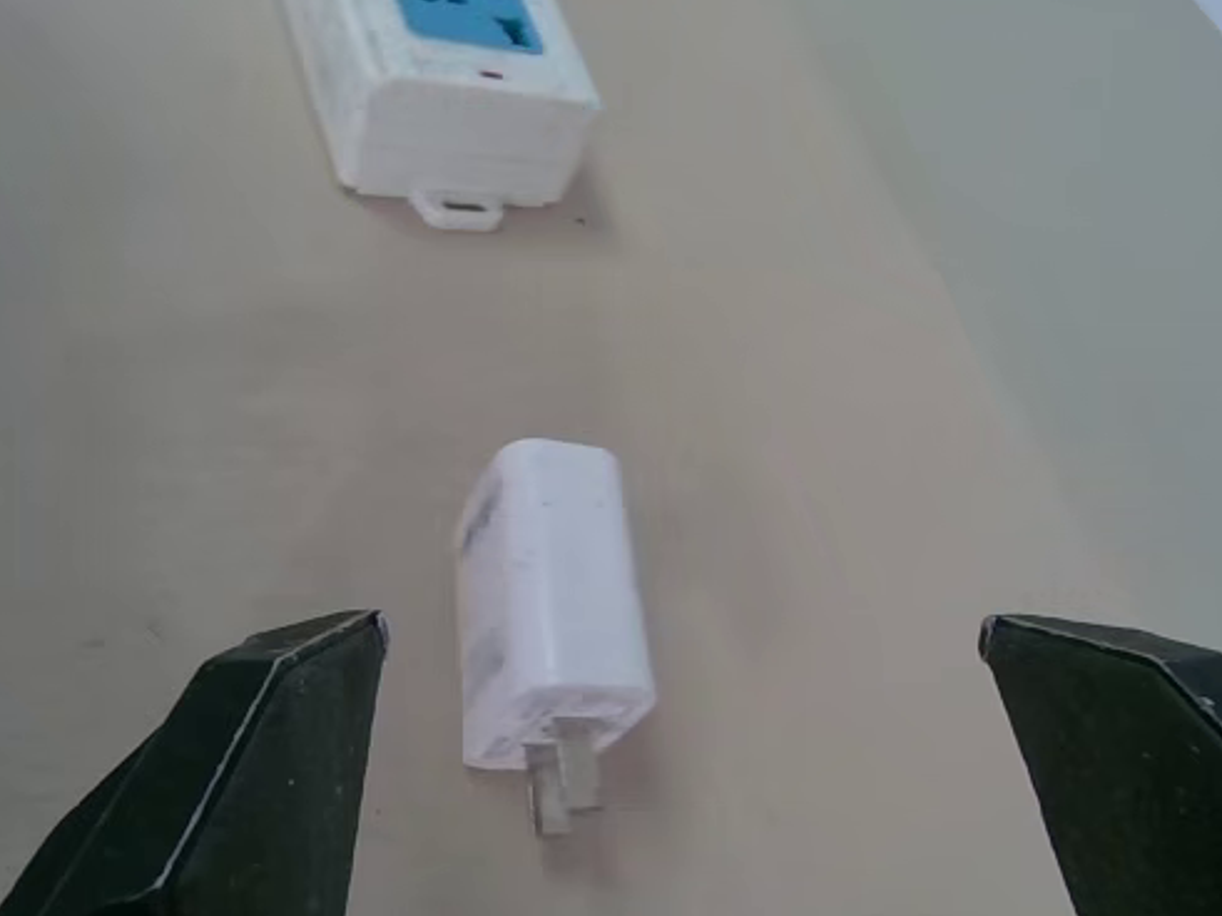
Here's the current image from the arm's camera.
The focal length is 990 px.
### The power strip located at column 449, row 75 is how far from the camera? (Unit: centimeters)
20.3cm.

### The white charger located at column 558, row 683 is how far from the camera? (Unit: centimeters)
14.4cm.

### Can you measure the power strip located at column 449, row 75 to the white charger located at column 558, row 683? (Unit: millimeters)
135mm.

